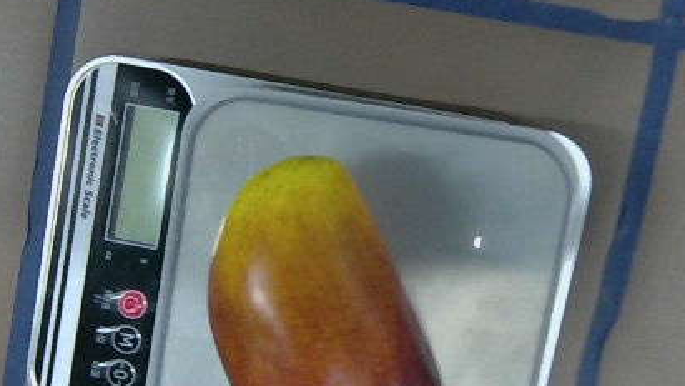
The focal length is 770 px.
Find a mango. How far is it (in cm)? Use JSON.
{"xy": [321, 345], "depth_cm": 22.5}
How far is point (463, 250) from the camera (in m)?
0.28
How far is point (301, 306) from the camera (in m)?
0.23
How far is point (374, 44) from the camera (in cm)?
31.3
